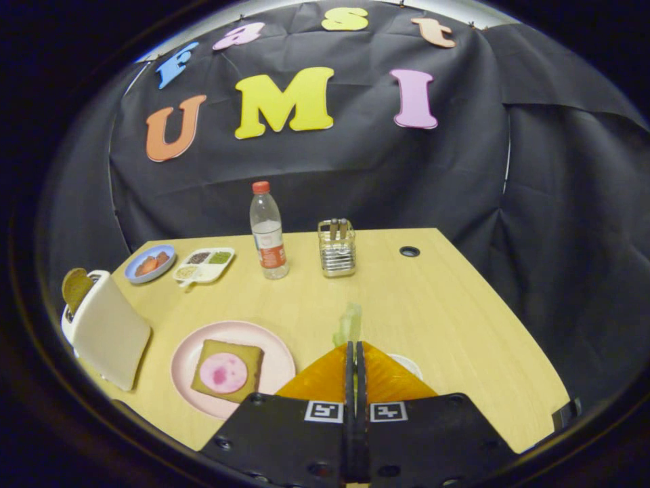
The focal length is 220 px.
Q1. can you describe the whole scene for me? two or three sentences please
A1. a gripper with orange fingers is reaching over a light wooden table set with a white toaster, a pink plate of food, a bottle with a red cap, a metal holder and some small dishes. behind the table hangs a black cloth backdrop with colourful letters on it.

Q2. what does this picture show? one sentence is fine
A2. it shows a wrist camera view of a gripper over a wooden table with a toaster, a bottle and some plates and dishes of food, in front of a black curtain.

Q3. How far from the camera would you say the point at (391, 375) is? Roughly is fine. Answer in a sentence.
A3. Relative to the camera, the point at (391, 375) sits at a depth of 9 centimeters.

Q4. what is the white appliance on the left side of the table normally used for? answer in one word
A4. toasting

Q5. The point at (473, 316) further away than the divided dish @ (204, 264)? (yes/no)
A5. No.

